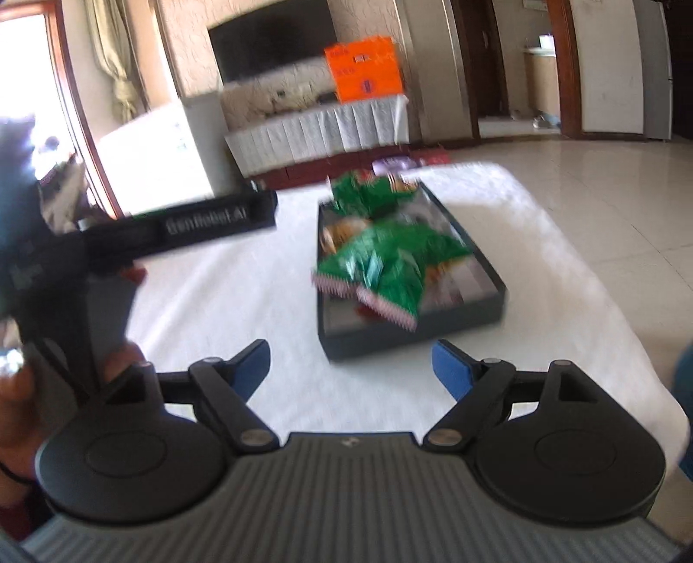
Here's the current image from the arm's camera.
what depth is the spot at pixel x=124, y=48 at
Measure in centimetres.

Roughly 170.4 cm

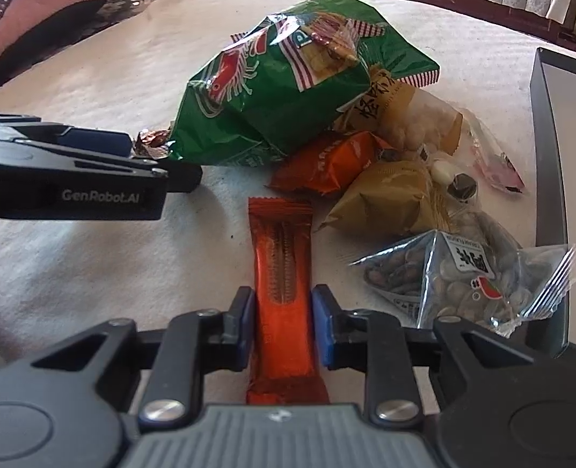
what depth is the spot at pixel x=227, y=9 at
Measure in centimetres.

Roughly 49.5 cm

